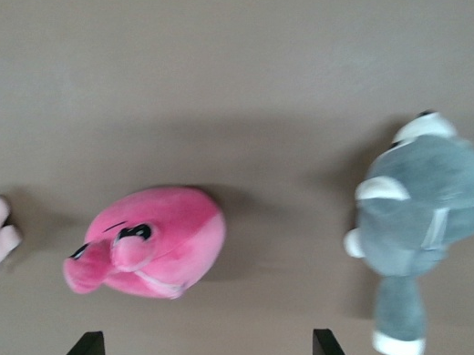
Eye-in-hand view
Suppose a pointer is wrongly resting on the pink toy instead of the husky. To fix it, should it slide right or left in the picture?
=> right
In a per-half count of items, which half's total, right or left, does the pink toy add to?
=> left
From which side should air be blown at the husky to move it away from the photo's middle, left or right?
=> left
